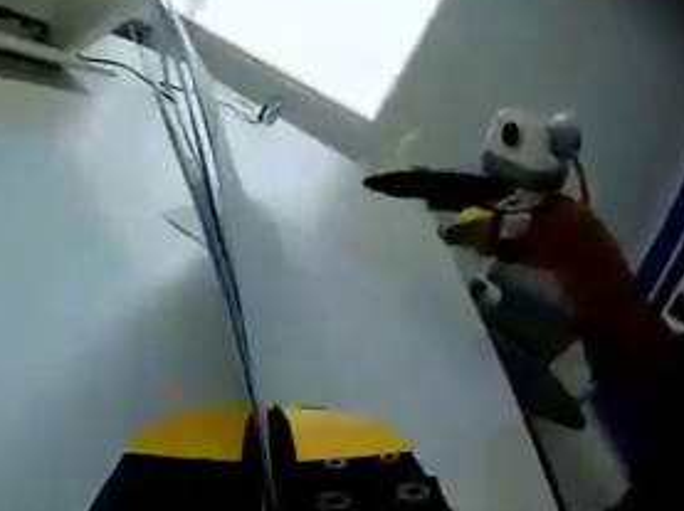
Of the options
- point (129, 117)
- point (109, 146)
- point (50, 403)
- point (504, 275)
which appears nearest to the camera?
point (50, 403)

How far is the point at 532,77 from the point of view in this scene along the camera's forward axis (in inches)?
94.47

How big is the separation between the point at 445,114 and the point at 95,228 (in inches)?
95.14

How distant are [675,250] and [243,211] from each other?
2.308 m

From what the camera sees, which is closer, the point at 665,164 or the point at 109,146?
the point at 109,146

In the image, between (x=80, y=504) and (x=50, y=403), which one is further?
(x=50, y=403)

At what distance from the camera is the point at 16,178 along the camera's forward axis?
0.796 ft

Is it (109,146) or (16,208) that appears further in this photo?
(109,146)

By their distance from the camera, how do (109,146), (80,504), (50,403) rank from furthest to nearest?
(109,146), (50,403), (80,504)

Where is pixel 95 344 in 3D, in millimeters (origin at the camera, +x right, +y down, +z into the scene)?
(-90, 36, 177)

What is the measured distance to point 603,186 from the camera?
2.455 m

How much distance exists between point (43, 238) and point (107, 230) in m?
0.052

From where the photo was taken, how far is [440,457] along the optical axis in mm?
254

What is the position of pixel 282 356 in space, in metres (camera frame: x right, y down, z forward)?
(-0.029, 0.052, 0.262)

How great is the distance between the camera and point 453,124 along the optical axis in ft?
8.169

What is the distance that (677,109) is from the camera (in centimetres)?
232.3

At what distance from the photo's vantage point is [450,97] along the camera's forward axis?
2466 millimetres

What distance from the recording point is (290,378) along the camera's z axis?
24.5 centimetres

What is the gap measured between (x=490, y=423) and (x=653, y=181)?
265.1 centimetres

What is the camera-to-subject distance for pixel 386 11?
2.465m

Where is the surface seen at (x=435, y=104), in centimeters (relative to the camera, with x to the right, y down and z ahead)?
(47.9, -72.7, 248.2)

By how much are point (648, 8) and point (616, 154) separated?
826mm

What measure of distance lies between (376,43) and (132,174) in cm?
238.3
